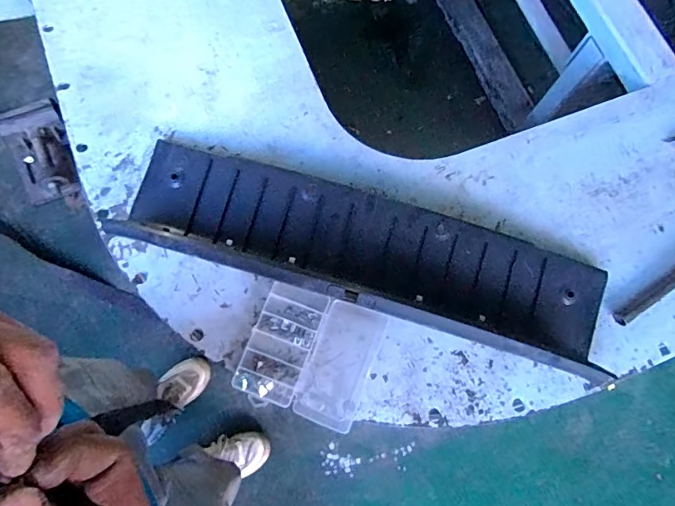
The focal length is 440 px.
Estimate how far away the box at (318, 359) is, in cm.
74.9
